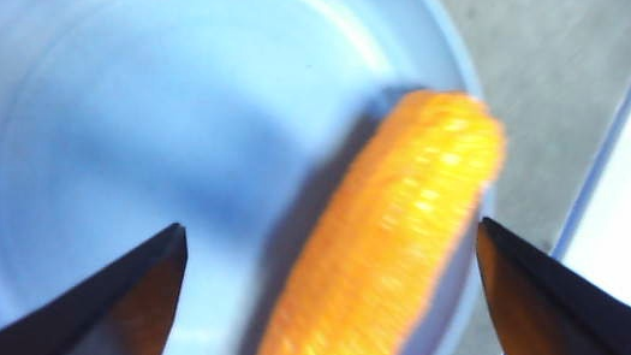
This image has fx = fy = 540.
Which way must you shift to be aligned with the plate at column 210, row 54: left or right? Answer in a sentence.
The answer is left.

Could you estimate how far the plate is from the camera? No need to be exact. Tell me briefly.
About 234mm.

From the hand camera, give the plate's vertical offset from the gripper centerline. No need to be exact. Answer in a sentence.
Jog 9mm up.

